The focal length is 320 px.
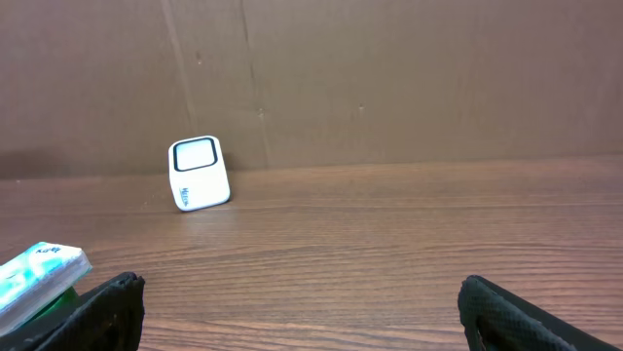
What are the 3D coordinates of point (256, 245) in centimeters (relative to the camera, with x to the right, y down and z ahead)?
(-7.0, 9.5, 42.5)

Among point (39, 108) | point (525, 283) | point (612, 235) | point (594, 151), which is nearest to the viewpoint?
point (525, 283)

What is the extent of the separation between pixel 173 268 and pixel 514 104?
1.959 ft

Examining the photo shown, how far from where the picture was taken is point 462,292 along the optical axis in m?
0.095

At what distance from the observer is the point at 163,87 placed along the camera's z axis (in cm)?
61.6

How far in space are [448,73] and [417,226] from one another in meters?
0.282

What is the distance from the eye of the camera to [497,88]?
53.5 centimetres

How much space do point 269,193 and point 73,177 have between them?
0.505 m

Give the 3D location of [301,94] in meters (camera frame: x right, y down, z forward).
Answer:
(-0.014, -0.149, 0.586)

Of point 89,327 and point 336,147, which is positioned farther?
point 336,147

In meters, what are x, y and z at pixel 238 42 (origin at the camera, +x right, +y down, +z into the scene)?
(-0.126, -0.234, 0.560)

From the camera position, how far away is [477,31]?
503 millimetres

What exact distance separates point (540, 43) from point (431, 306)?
1.514 feet

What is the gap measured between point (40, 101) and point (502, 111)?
92.6cm

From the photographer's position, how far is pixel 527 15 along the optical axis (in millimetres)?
484

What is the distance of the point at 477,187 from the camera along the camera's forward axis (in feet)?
1.648

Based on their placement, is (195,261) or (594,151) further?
(594,151)

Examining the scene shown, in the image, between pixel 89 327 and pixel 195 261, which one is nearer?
pixel 89 327

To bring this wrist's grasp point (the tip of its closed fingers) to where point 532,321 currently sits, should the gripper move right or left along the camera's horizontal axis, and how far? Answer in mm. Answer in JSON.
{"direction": "right", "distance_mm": 48}

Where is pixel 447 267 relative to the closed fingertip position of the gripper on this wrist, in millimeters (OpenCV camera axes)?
(155, 69, 257)

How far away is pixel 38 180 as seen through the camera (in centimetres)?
73.5

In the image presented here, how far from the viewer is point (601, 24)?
18.83 inches

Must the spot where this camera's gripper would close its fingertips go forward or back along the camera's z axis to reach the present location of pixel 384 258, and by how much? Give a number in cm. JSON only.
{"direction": "forward", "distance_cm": 28.1}

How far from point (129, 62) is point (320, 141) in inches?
15.67

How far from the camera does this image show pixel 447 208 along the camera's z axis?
1.505 ft

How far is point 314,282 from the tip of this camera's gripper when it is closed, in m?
0.271

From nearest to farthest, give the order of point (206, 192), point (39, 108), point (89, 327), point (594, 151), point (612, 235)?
point (89, 327) → point (612, 235) → point (206, 192) → point (594, 151) → point (39, 108)
